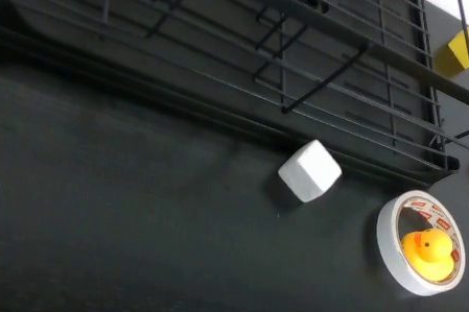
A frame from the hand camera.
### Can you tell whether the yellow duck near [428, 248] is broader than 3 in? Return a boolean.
false

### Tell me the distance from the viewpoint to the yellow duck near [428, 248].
54.7 cm

